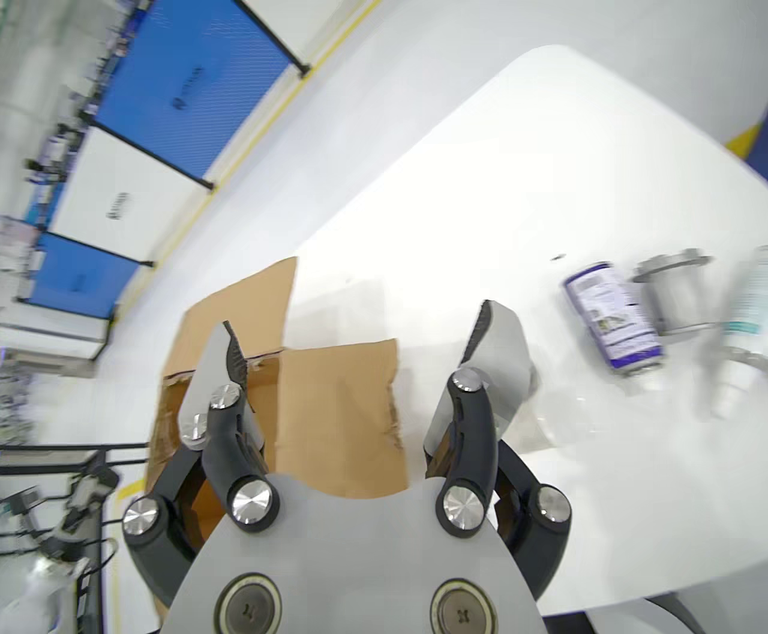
The maximum extent of the purple-labelled can at (614, 318) is roughly 9.5 cm.
Width-wise, the purple-labelled can at (614, 318) comes in at 4.7 cm.
The distance from the camera to the purple-labelled can at (614, 318) is 22.8 cm.
